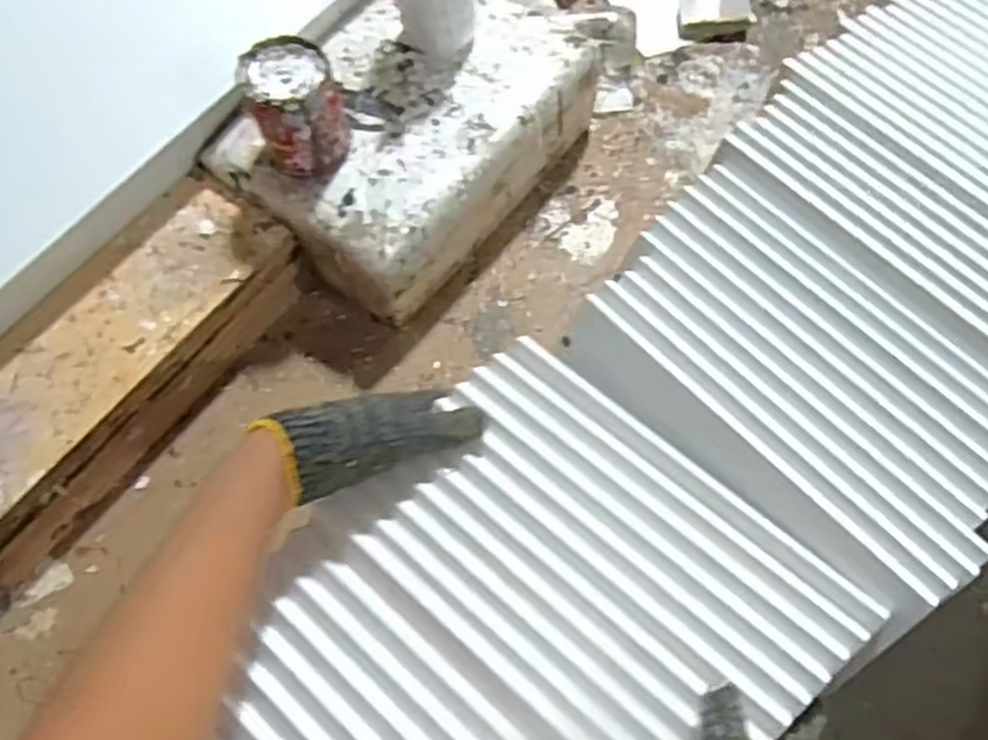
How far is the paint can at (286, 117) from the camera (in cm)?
59.3
